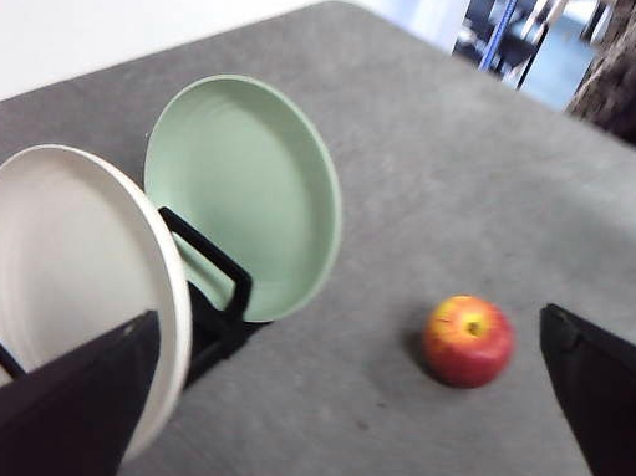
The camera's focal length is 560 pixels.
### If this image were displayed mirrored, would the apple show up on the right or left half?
Left.

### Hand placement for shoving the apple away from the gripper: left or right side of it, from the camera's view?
Left.

